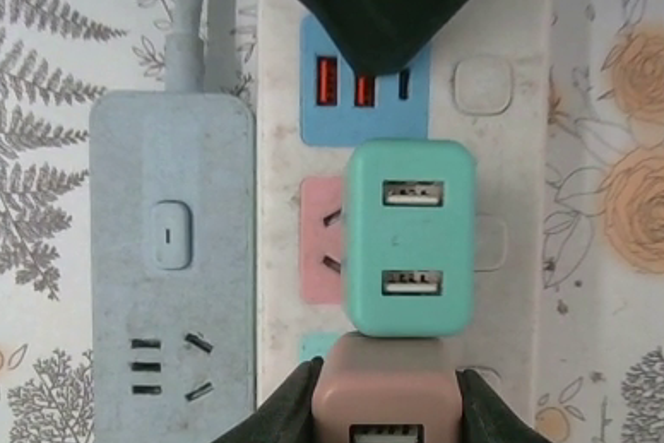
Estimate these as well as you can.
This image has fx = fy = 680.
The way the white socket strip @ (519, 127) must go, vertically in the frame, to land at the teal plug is down.
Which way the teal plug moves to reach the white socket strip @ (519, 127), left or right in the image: right.
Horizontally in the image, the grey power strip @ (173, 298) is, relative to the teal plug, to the left.
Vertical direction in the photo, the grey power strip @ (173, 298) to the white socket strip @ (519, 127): up.
